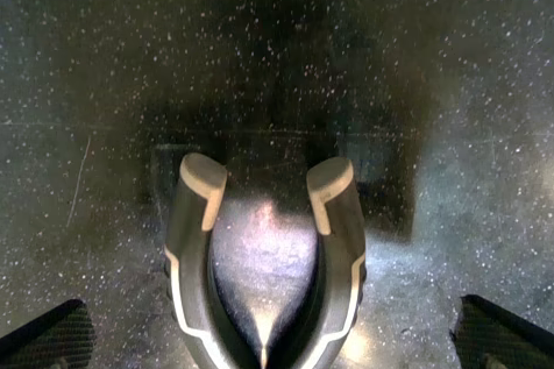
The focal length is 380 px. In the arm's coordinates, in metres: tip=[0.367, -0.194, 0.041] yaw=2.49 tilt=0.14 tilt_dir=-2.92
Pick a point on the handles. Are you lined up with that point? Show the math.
Handles: pixel (340, 263)
Going straight down, the gripper lands at: (263, 271)
Offset right in the picture ~ 0.020 m
Offset up in the picture ~ 0.012 m
Picture right, in the arm's axes = (cos(yaw), sin(yaw)) = (cos(2.49), sin(2.49)) = (-0.795, 0.606)
Picture up, in the arm's axes = (-sin(yaw), cos(yaw)) = (-0.606, -0.795)
Move = offset right * picture right + offset up * picture up = 0.020 * (-0.795, 0.606) + 0.012 * (-0.606, -0.795) = (-0.023, 0.003) m
Goal = tip + move = (0.367, -0.194) + (-0.023, 0.003) = (0.344, -0.191) m
Distance to move = sqrt((-0.023)**2 + 0.003**2) = 0.023 m
Lined up (within 0.02 m)? 0.023 >= 0.02, so no
